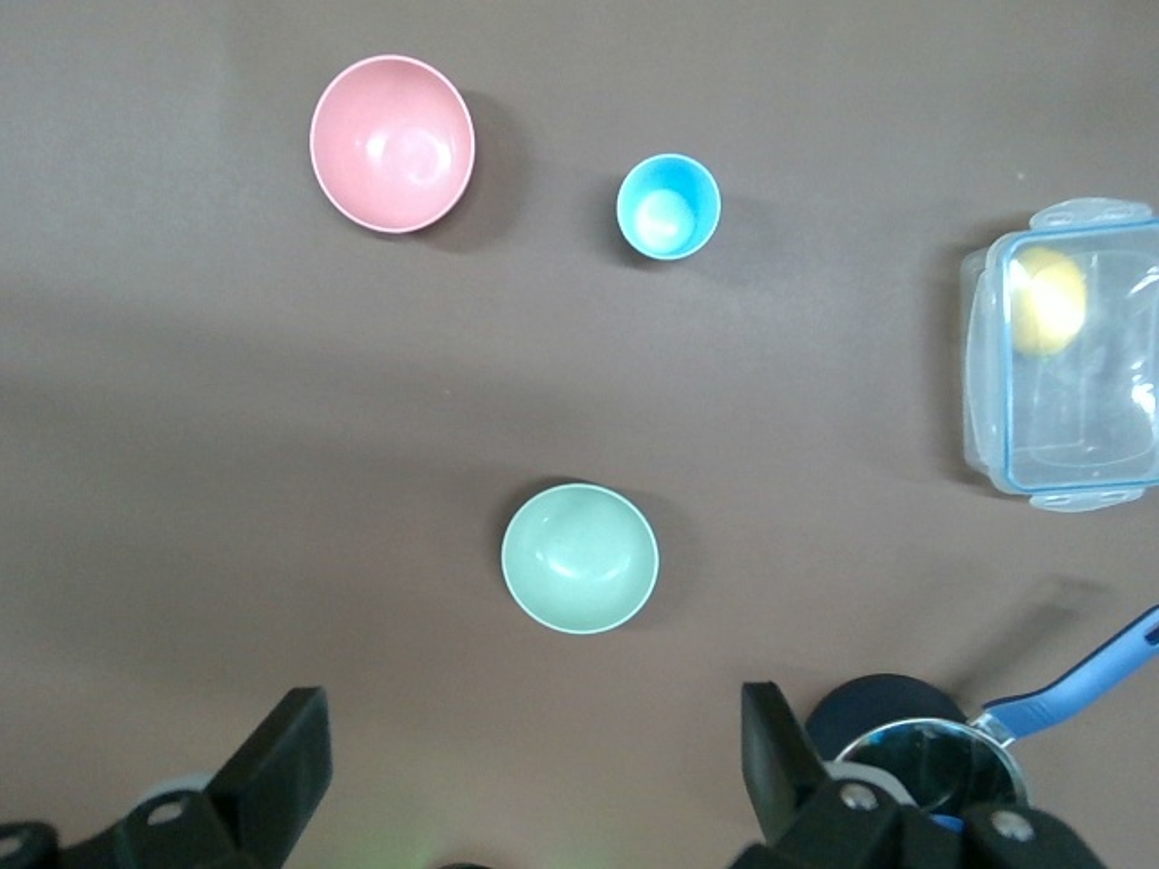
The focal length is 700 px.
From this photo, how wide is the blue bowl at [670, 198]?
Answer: about 8.1 centimeters
